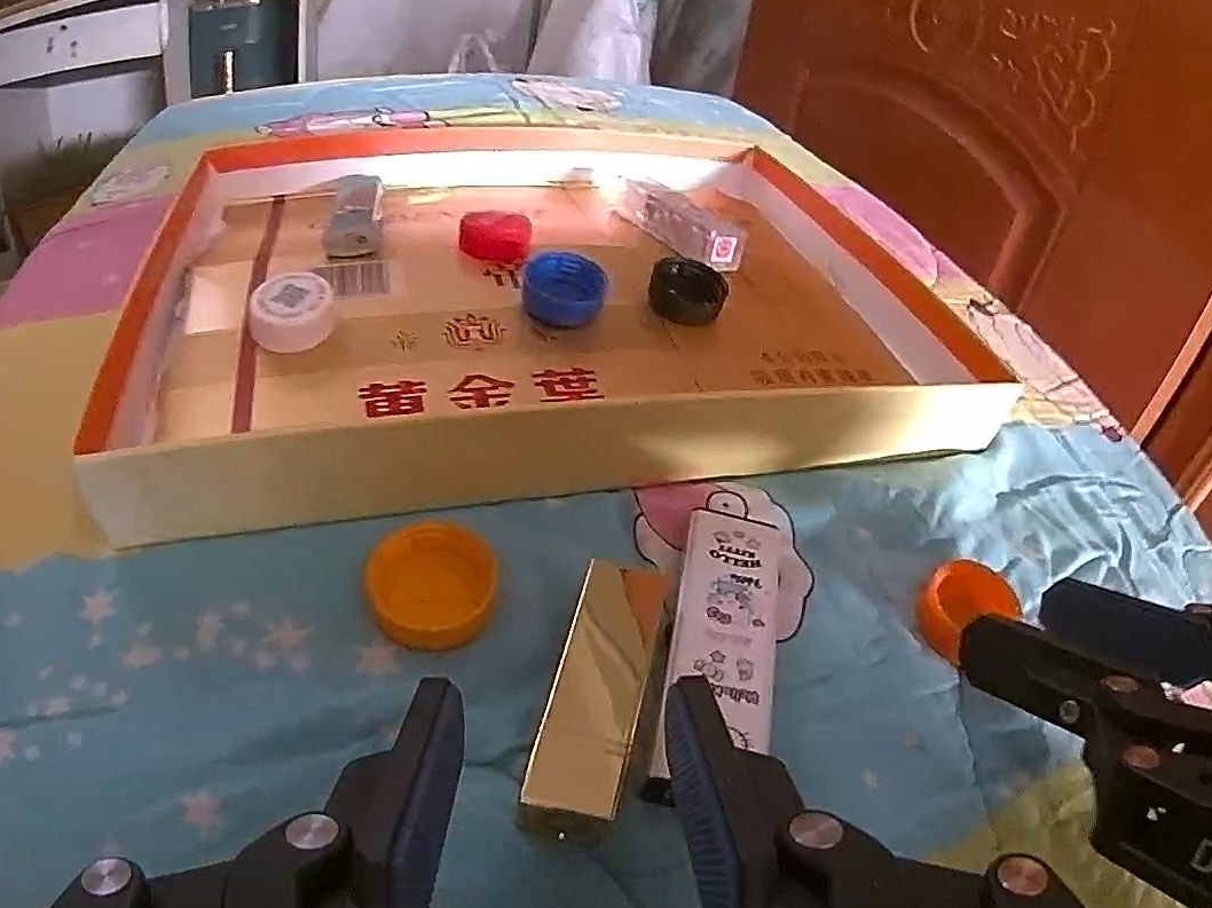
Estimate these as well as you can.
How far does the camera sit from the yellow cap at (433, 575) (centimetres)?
16 centimetres.
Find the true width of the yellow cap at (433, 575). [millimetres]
30 millimetres.
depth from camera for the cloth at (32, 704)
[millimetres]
125 millimetres.
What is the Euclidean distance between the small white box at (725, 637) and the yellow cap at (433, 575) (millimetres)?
69 millimetres.
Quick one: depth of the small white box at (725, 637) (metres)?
0.16 metres.
